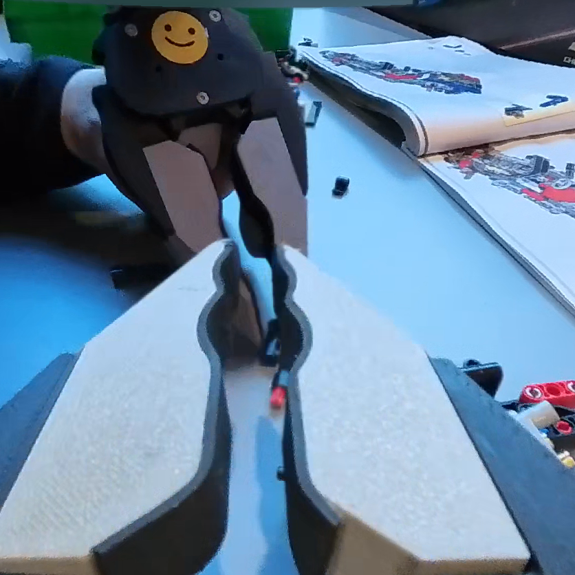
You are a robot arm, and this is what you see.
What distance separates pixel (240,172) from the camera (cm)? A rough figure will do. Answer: About 25 centimeters from the camera.
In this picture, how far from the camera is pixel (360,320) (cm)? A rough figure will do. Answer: Looks like 11 centimeters.
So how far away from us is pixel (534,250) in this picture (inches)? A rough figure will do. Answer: It's about 13 inches away.
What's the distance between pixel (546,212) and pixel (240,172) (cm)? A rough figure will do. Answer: Around 20 centimeters, point to point.
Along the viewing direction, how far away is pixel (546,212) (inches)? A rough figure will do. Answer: Around 14 inches.
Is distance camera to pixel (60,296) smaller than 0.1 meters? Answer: no
